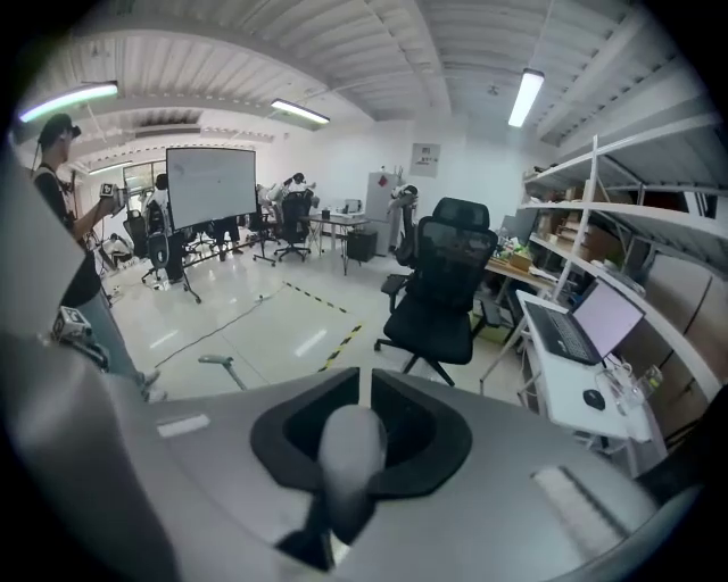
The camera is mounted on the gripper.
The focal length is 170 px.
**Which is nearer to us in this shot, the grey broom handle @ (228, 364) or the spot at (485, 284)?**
The grey broom handle @ (228, 364).

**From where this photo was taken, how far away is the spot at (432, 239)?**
About 3.6 feet.

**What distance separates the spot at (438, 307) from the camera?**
About 3.8 feet.

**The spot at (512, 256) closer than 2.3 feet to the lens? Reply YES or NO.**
NO.

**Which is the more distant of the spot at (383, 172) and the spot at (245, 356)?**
The spot at (383, 172).

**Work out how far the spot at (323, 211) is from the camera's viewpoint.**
About 7.7 feet.

